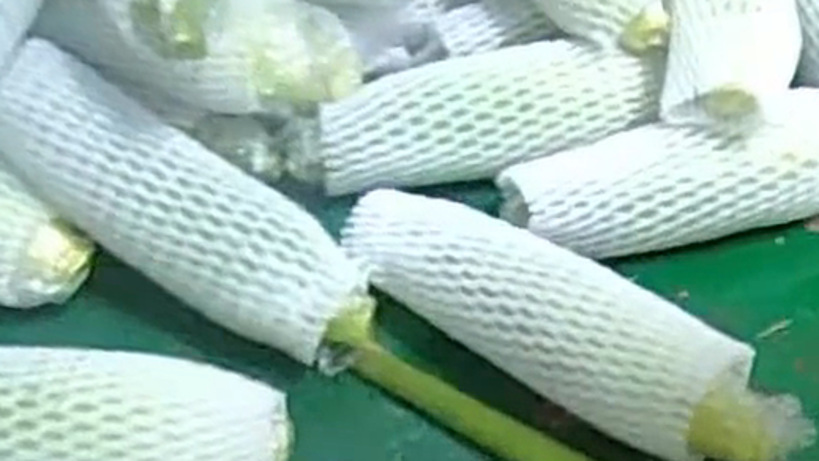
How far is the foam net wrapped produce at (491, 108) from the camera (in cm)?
67.5
